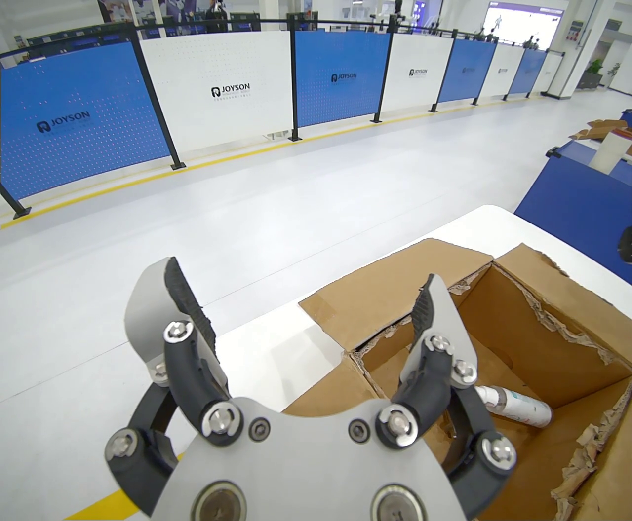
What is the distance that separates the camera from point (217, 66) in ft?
6.736

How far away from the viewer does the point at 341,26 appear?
251.1cm

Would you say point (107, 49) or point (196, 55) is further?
point (196, 55)

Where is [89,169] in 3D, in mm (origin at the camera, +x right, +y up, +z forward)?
(-1933, 852, 1977)

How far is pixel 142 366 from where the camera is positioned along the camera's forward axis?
1.051 metres

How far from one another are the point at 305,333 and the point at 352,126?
3601mm

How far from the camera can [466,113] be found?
3906 mm

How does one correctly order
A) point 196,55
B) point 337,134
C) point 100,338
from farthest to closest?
1. point 337,134
2. point 196,55
3. point 100,338

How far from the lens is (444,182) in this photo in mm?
2260

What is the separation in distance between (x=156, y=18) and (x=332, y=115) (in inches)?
124.50

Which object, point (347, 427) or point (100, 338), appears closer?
point (347, 427)

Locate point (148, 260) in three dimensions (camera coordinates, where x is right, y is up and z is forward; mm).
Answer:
(-1023, 32, 1498)

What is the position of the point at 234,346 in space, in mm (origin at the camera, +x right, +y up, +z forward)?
(-133, -149, 429)

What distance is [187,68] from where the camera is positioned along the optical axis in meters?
1.940

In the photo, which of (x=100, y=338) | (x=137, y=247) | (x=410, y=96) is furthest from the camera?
(x=410, y=96)

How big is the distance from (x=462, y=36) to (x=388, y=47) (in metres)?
1.610

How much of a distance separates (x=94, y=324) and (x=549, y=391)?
173.2 centimetres

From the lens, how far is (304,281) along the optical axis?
1405 mm

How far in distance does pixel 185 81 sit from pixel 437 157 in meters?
2.669

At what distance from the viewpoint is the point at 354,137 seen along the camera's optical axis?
9.823 feet

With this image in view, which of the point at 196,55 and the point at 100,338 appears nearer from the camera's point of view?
the point at 100,338

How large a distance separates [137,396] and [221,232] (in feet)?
3.549

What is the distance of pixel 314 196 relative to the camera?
2032 mm
